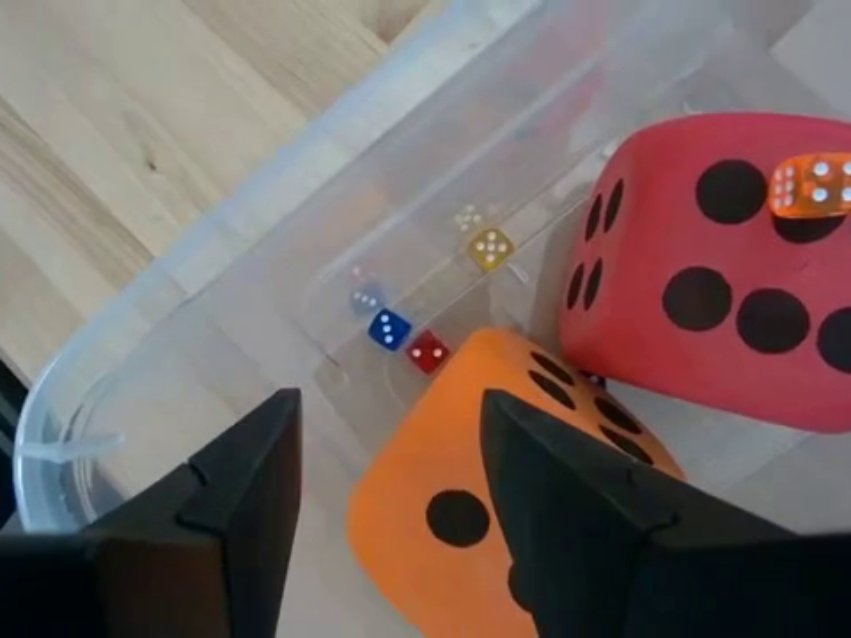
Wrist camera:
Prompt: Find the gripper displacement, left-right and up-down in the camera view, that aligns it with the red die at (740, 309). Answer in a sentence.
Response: In the plane normal to the approach direction, the tool must move to align with the red die at (740, 309) by 9.1 cm to the right and 0.5 cm up.

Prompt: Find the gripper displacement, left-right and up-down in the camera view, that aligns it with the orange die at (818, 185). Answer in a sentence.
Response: In the plane normal to the approach direction, the tool must move to align with the orange die at (818, 185) by 9.9 cm to the right and 3.8 cm up.

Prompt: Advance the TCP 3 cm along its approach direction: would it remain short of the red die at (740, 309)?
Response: yep

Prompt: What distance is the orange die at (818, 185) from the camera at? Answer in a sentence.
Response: In camera coordinates, the orange die at (818, 185) has a depth of 13.2 cm.

